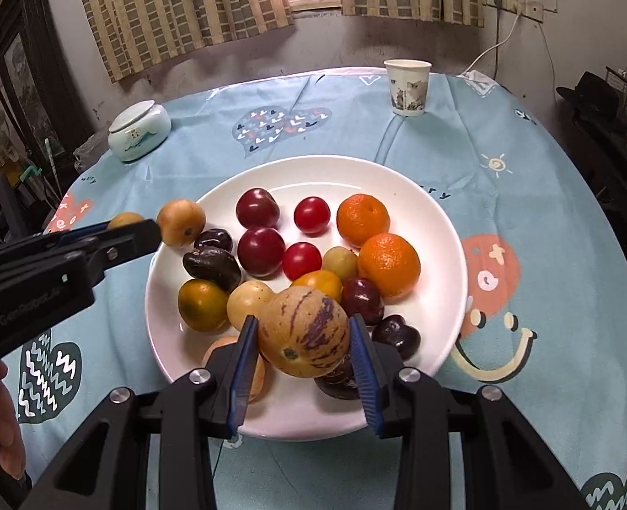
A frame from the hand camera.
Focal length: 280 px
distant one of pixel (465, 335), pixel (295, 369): pixel (465, 335)
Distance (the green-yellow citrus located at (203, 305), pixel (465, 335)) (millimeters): 191
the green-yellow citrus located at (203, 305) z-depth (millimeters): 186
